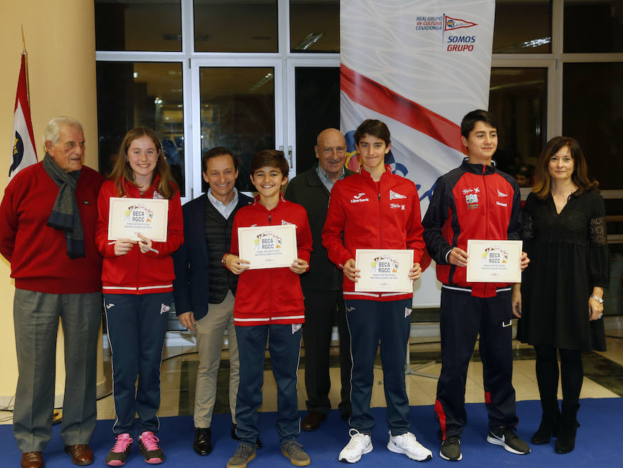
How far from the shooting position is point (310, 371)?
12.3 ft

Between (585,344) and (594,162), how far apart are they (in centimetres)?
400

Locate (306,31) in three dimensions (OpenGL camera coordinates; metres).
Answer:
(-0.05, 2.01, -6.04)

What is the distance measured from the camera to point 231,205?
341 cm

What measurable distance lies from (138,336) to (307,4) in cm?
409

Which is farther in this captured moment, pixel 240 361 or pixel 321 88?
pixel 321 88

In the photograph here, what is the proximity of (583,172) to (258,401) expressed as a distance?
2.14 meters

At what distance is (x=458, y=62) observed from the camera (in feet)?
14.8

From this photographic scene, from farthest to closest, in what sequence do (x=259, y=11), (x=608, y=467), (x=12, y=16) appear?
(x=259, y=11) > (x=12, y=16) > (x=608, y=467)

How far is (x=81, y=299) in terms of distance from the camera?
3.18m

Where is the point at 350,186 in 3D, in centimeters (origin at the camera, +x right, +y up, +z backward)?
(21, 25, -326)

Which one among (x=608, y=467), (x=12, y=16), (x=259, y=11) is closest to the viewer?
(x=608, y=467)

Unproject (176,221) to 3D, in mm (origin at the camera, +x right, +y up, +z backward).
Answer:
(-724, 69, -3255)

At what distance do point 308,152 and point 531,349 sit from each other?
2.84 m

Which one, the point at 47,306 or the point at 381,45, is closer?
the point at 47,306

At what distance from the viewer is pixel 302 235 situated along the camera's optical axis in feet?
10.7

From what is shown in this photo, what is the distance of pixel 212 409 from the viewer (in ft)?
11.4

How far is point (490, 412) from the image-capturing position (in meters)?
3.41

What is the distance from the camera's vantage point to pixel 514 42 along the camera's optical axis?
6.35 meters

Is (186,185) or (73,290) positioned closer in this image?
(73,290)

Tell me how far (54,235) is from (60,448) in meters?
1.25

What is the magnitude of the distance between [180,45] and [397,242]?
3.73 m

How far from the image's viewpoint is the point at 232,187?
342 cm
